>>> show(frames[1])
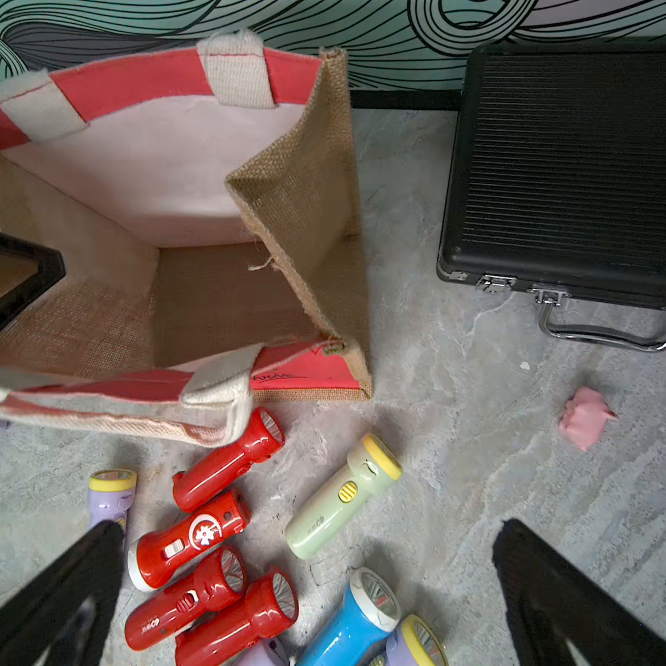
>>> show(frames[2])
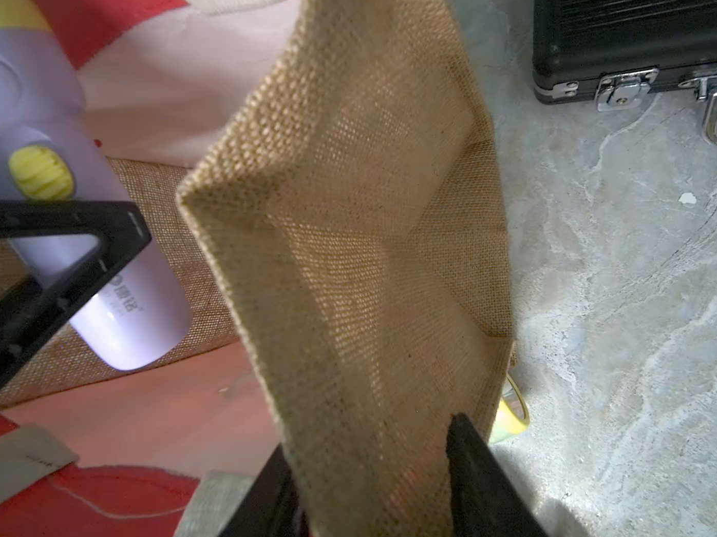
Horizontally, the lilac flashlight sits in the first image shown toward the left.
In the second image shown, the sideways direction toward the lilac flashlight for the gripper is left.
